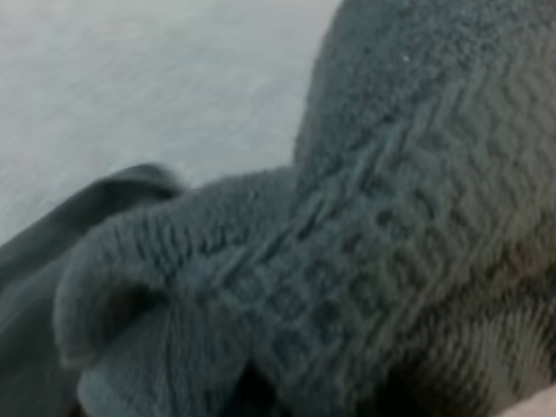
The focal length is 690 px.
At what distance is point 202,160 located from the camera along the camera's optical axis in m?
0.483

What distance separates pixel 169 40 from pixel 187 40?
14mm

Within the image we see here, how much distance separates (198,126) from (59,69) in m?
0.112

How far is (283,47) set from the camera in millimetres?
518

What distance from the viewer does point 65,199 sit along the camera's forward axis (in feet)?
1.541

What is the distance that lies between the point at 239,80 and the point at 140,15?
94mm

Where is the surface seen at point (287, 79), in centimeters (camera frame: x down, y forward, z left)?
(-9.4, 50.8, -0.7)

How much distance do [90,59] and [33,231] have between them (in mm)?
136

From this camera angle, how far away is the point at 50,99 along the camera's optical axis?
1.643 ft

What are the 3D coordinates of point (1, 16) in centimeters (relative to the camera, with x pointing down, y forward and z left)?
(-14.4, 52.8, 20.7)

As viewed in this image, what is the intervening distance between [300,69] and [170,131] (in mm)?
106

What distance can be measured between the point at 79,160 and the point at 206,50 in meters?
0.123

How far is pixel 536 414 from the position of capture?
417mm

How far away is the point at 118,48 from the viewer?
517 mm

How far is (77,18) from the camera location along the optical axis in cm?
52.7

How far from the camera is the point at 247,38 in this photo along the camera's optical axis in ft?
1.710

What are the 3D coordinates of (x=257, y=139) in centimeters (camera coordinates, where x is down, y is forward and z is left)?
(-4.8, 48.9, 1.4)

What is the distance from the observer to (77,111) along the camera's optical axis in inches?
19.58
